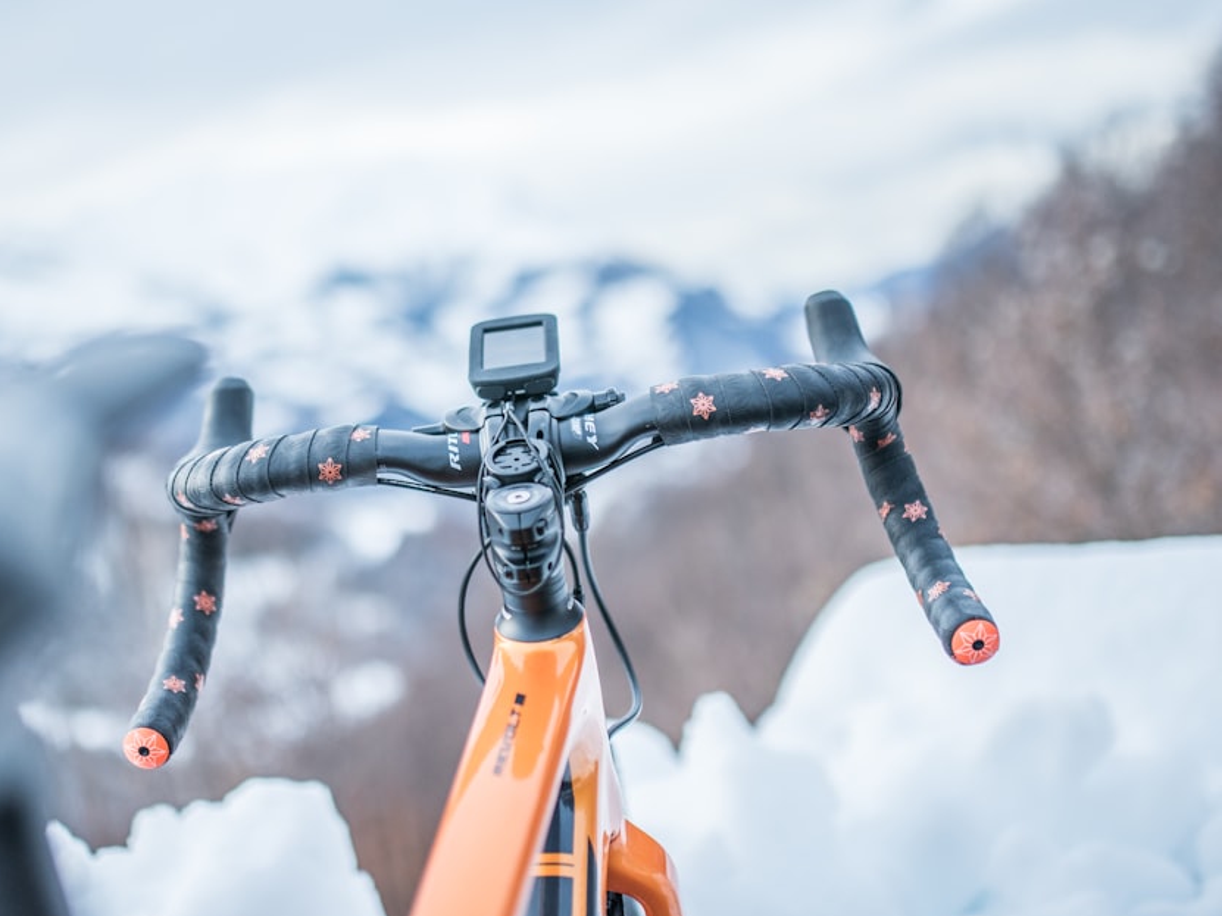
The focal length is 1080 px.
Of the cycling computer at 515,356 and pixel 530,724, the one in front from the camera's view is pixel 530,724.
From the viewpoint of this photo, pixel 384,453 is 0.584 metres away.
The distance of the cycling computer at 515,356 from pixel 337,452 is about 0.109 metres.
